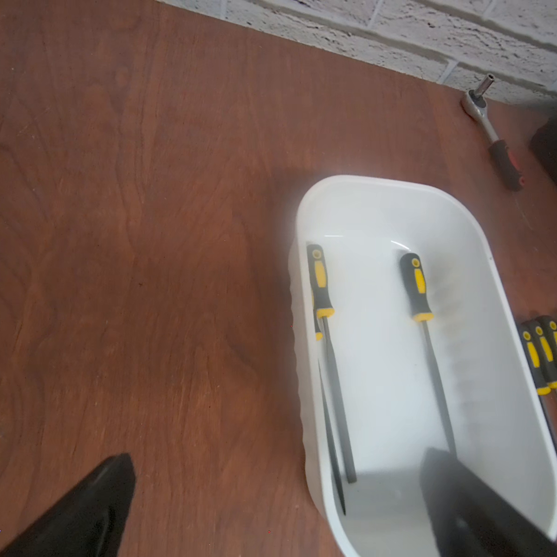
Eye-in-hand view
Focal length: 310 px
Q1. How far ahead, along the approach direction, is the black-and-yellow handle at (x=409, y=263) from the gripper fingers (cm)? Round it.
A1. 21 cm

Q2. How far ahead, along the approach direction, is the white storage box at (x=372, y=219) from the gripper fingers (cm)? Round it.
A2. 23 cm

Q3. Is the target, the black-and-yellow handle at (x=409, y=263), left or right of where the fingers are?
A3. Right

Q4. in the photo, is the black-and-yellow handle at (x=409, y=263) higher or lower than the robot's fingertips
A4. Higher

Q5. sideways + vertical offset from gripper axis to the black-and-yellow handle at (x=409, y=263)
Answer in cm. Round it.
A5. 12 cm to the right; 3 cm down

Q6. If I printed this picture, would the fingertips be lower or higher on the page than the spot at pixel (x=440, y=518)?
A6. Higher

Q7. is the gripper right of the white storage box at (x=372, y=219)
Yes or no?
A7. No

